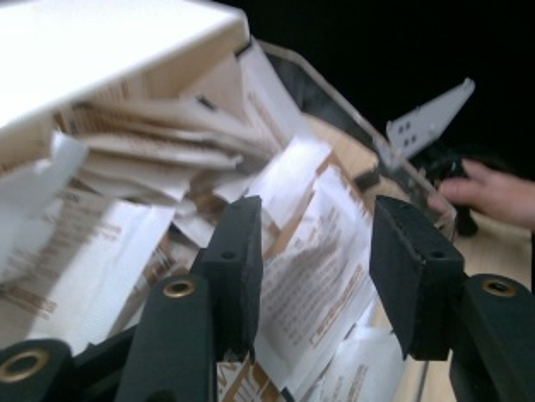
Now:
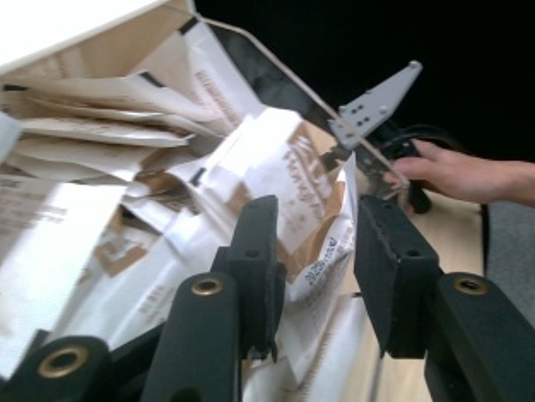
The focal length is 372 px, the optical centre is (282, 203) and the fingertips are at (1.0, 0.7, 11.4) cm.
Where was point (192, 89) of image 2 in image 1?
[243, 111]
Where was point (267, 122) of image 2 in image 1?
[309, 144]
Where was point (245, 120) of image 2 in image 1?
[292, 141]
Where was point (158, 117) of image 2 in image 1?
[208, 137]
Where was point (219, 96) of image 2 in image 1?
[268, 117]
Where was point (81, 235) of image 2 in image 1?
[132, 252]
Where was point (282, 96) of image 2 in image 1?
[329, 116]
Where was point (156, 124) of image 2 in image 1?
[207, 143]
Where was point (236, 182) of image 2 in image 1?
[277, 202]
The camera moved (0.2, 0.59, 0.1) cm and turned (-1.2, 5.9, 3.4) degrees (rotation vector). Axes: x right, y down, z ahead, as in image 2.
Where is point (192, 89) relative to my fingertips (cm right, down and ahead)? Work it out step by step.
In image 1: (243, 111)
Lens distortion: small
Corrected for the turn = (243, 111) rotated by (1.2, -5.9, -3.4) degrees = (198, 105)
Shift in y = 105 − 89 = 16 px
Pixels from centre = 105 − 203 = -98 px
Depth = (focal length × move down − pixels from centre × move ahead) ÷ shift = (372 × 0.59 − (-98) × 0.1) ÷ 16 = (219.48 − (-9.8)) ÷ 16 = 229.28 ÷ 16 = 14.3 cm
Right of the camera = (x − centre x) × depth ÷ focal length = (192 − 282) × 14.3 ÷ 372 = -3.5 cm
Down from the camera = (y − centre y) × depth ÷ focal length = (89 − 203) × 14.3 ÷ 372 = -4.4 cm
Offset = (right, down, depth) − fingertips = (-3.5, -4.4, 14.3) − (1.0, 0.7, 11.4) = (-4.5, -5.1, 2.9) cm
Between the fingers? no
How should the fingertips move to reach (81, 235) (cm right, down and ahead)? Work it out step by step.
In image 1: (132, 252)
Lens distortion: small
Corrected for the turn = (132, 252) rotated by (1.2, -5.9, -3.4) degrees = (89, 257)
Shift in y = 257 − 235 = 22 px
Pixels from centre = 257 − 203 = 54 px
Depth = (focal length × move down − pixels from centre × move ahead) ÷ shift = (372 × 0.59 − 54 × 0.1) ÷ 22 = (219.48 − 5.4) ÷ 22 = 214.08 ÷ 22 = 9.7 cm
Right of the camera = (x − centre x) × depth ÷ focal length = (81 − 282) × 9.7 ÷ 372 = -5.2 cm
Down from the camera = (y − centre y) × depth ÷ focal length = (235 − 203) × 9.7 ÷ 372 = 0.8 cm
Offset = (right, down, depth) − fingertips = (-5.2, 0.8, 9.7) − (1.0, 0.7, 11.4) = (-6.2, 0.1, -1.7) cm
Between the fingers? no
